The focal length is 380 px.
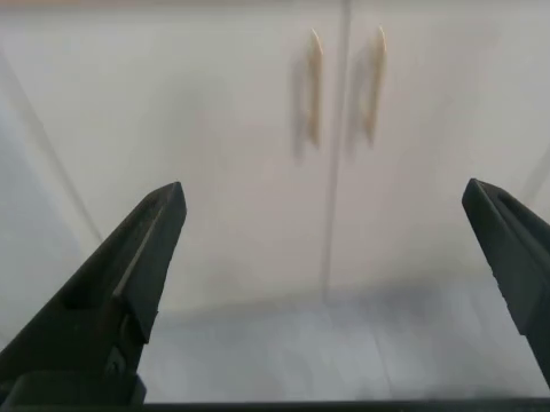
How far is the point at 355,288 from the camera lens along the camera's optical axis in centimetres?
85.5

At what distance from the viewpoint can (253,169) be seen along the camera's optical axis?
573 mm

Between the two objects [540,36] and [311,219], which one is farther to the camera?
[311,219]

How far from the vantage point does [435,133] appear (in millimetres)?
572

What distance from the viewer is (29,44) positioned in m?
0.418

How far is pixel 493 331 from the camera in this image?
0.909 meters

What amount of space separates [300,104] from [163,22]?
0.629 ft

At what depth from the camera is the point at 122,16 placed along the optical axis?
0.409 metres

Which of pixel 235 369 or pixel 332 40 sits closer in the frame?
pixel 332 40

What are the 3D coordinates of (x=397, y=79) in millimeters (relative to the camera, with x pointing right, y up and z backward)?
(166, 172, -501)

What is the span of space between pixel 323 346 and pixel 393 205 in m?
0.425

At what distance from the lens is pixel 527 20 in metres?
0.468

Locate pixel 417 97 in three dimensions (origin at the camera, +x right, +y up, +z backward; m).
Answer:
(0.204, 0.155, -0.525)

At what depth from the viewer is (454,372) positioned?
84.2 cm

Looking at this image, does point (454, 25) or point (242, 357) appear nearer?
point (454, 25)

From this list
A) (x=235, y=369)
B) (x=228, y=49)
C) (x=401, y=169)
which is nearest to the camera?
(x=228, y=49)

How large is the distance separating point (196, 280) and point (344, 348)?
1.348ft

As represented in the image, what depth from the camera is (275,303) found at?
84.5 cm

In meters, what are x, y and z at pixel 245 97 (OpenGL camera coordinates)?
(-0.038, 0.140, -0.492)

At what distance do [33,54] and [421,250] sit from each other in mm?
728

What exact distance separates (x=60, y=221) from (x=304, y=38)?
443mm

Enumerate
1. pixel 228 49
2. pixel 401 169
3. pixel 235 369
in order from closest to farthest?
pixel 228 49 → pixel 401 169 → pixel 235 369

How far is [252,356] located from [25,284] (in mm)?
541
